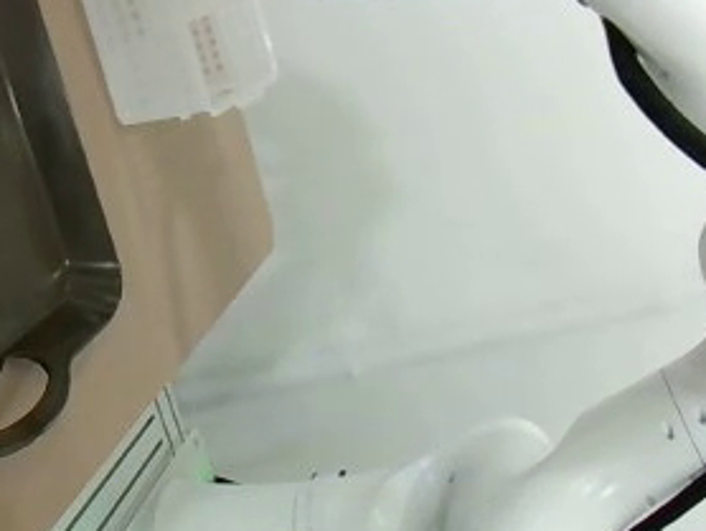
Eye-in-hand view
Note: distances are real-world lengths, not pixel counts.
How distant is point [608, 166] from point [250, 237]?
distance from point [250, 237] to point [608, 166] is roughly 2.0 feet
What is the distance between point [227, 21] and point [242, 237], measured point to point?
The vector from point [227, 21] to point [242, 237] has a length of 0.7 feet.
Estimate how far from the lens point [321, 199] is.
The camera sees point [321, 199] at a depth of 4.4 feet.
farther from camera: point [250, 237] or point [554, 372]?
Seen from the camera, of point [250, 237] and point [554, 372] the further one is point [554, 372].
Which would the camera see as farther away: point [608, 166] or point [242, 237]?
Given point [608, 166] and point [242, 237], the farther one from the lens is point [608, 166].
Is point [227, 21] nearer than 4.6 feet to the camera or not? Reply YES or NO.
YES
